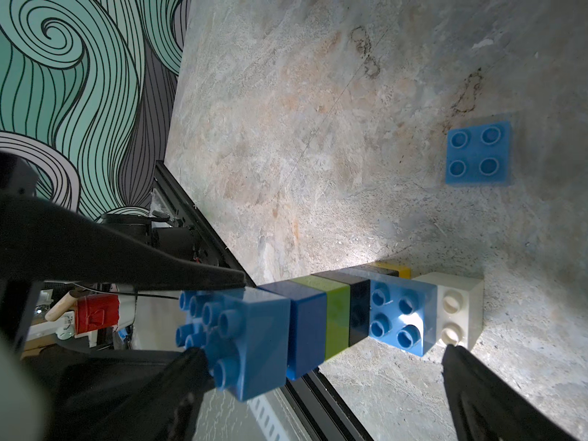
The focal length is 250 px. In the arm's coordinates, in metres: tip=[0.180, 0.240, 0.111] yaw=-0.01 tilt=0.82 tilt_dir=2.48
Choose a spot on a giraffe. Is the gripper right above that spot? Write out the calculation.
Giraffe: at (347, 313)
Going straight down, the gripper lands at: (385, 317)
Gap right in the image ≈ -0.010 m
Gap up in the image ≈ 0.005 m
Image right, in the arm's axes = (cos(yaw), sin(yaw)) = (cos(-0.01), sin(-0.01)) = (1.000, -0.010)
Image up, in the arm's axes = (-sin(yaw), cos(yaw)) = (0.010, 1.000)
Move = gap right * image right + gap up * image up = -0.010 * (1.000, -0.010) + 0.005 * (0.010, 1.000) = (-0.010, 0.005) m
Goal = tip + move = (0.180, 0.240) + (-0.010, 0.005) = (0.170, 0.245) m
Distance to move = sqrt((-0.010)^2 + 0.005^2) = 0.011 m
Lined up (within 0.02 m)? 0.011 < 0.02, so yes
